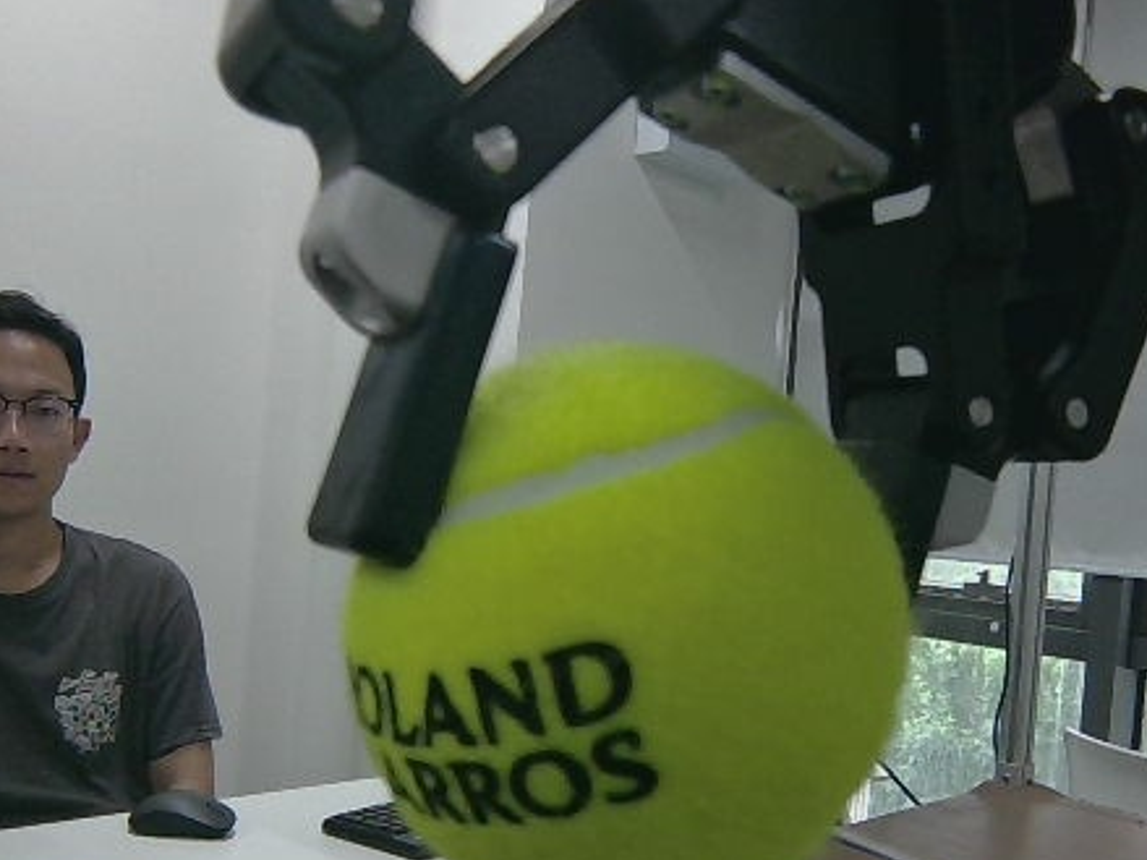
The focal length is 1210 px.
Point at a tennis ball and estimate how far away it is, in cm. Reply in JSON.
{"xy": [625, 678], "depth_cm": 12.1}
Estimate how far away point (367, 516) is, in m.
0.127
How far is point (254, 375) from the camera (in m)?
2.647
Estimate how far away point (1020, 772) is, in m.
1.329
